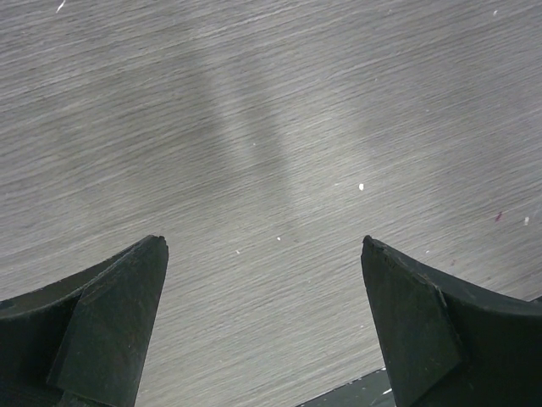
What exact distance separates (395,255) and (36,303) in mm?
107

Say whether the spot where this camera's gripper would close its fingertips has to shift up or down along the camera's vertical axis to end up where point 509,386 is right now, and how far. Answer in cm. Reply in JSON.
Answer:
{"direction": "down", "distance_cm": 1.7}

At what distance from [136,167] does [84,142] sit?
0.037m

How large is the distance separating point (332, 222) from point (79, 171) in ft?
0.632

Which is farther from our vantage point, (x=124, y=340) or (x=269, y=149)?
(x=269, y=149)

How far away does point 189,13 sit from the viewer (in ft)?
0.708

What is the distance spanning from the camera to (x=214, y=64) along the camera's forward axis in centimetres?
22.7

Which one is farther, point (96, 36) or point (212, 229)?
point (212, 229)

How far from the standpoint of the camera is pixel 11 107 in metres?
0.207

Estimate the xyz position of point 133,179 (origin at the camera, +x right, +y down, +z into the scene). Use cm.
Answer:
(-9.8, -1.8, 23.4)

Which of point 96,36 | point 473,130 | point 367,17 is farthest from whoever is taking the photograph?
point 473,130

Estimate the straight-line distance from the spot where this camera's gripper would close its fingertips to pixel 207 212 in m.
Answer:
0.113

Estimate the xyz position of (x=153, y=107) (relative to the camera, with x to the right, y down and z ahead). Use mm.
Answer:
(-80, -67, 225)

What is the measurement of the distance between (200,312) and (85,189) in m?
0.128

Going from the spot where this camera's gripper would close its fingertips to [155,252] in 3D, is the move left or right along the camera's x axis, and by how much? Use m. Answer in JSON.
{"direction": "left", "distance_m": 0.043}

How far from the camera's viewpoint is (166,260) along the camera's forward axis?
14.9cm

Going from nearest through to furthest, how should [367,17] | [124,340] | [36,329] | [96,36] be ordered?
[36,329], [124,340], [96,36], [367,17]

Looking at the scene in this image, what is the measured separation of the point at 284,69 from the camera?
238 mm

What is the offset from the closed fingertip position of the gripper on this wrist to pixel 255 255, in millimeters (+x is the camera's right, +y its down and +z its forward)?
(-10, 22, 120)

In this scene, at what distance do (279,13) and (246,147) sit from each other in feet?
0.308

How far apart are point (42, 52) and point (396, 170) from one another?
0.266 meters

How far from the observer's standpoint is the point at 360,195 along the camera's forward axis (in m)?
0.276

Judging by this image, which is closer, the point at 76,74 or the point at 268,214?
the point at 76,74

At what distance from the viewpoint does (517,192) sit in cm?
31.2

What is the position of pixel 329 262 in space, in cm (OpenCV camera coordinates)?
(5.0, 4.9, 28.6)

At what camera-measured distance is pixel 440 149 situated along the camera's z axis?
0.282 meters

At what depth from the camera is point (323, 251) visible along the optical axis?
0.925 ft
